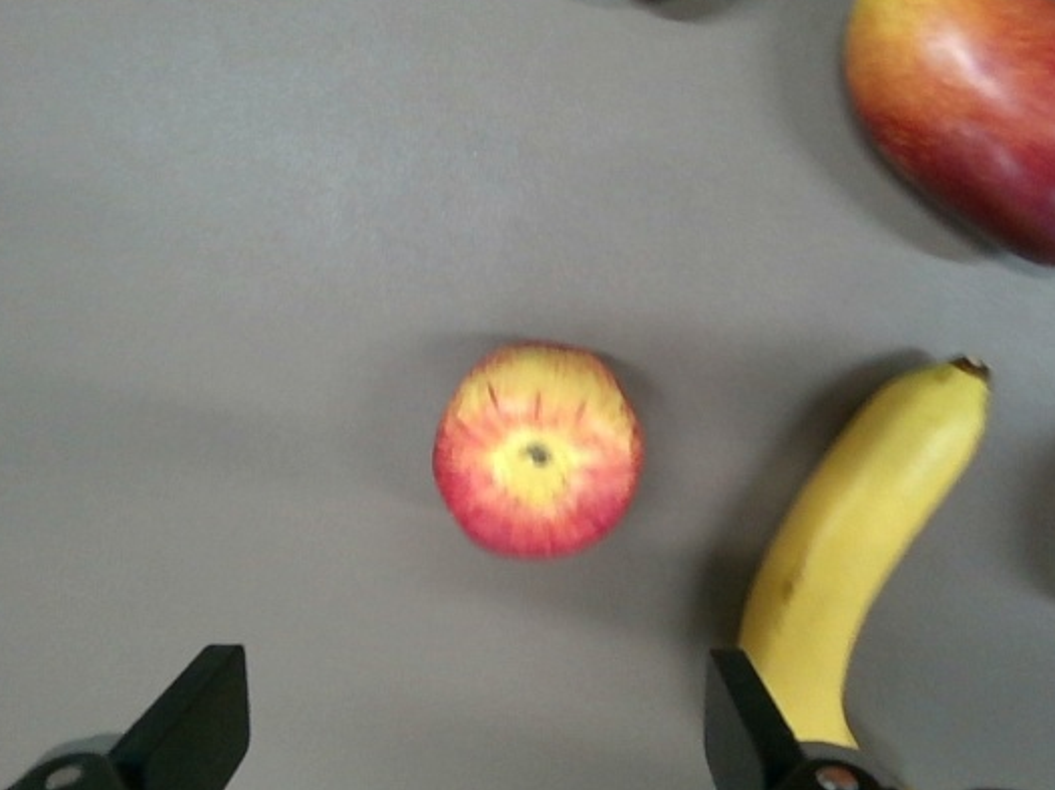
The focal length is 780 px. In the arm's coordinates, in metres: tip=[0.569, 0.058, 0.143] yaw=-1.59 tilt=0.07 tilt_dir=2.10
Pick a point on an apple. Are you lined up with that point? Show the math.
Apple: pixel (537, 451)
Spot straight below the gripper: (511, 546)
Error right in the picture ≈ 0.010 m
Error up in the picture ≈ 0.033 m
Picture right, in the arm's axes = (cos(yaw), sin(yaw)) = (cos(-1.59), sin(-1.59)) = (-0.019, -1.000)
Picture up, in the arm's axes = (-sin(yaw), cos(yaw)) = (1.000, -0.019)
Move = error right * picture right + error up * picture up = 0.010 * (-0.019, -1.000) + 0.033 * (1.000, -0.019) = (0.033, -0.011) m
New position = tip + move = (0.569, 0.058) + (0.033, -0.011) = (0.602, 0.047) m
Length of the move = sqrt(0.033^2 + (-0.011)^2) = 0.035 m
Lined up (within 0.02 m)? 0.035 >= 0.02, so no
